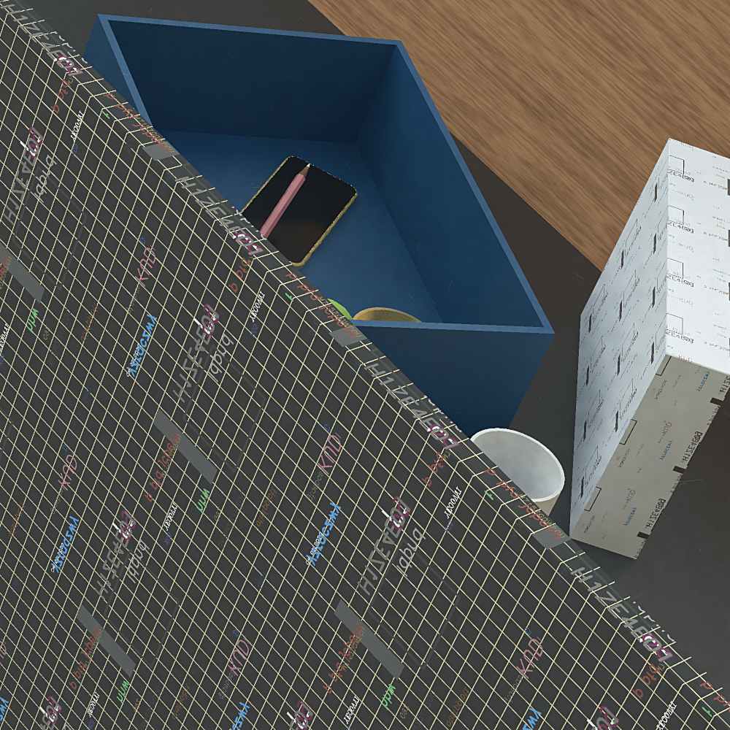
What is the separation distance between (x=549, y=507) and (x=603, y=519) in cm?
10.2

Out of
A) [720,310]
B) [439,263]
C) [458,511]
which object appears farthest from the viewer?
[439,263]

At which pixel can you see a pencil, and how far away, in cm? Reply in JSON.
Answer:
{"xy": [284, 202], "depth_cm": 269.7}

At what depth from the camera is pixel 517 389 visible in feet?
8.465

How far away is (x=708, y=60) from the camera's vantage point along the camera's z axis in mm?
3051

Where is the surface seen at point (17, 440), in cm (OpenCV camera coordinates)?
(-21.9, 4.8, 192.4)

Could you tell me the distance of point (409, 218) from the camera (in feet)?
9.089

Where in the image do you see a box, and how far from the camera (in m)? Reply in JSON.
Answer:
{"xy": [652, 351], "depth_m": 2.466}

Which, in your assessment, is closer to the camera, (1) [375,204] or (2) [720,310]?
(2) [720,310]

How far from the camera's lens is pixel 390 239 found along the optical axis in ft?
9.107

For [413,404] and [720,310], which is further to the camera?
[720,310]

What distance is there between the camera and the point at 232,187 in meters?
2.754

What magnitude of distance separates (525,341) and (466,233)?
0.551ft

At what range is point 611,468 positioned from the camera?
249.5cm

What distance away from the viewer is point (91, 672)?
193.0 centimetres

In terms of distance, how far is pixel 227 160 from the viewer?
2783mm

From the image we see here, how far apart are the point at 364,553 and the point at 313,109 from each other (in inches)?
45.56

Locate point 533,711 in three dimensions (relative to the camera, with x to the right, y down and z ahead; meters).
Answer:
(0.091, 0.188, 1.657)

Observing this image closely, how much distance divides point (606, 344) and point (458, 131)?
72.0cm
